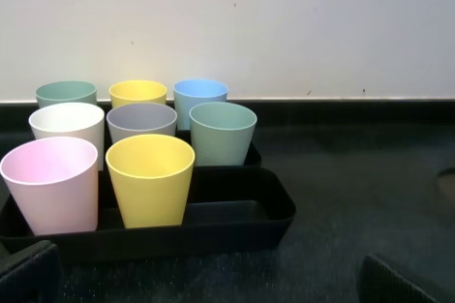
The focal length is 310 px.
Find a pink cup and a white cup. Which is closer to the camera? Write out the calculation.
Pink cup: pixel (49, 167), depth ≈ 28.6 cm
White cup: pixel (65, 119), depth ≈ 35.1 cm
Compare the depths: 28.6 < 35.1
Closer to the camera: pink cup
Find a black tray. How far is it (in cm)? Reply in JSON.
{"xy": [241, 209], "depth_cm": 34.4}
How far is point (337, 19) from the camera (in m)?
0.45
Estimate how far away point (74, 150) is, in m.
0.29
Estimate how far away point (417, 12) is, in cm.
46.7
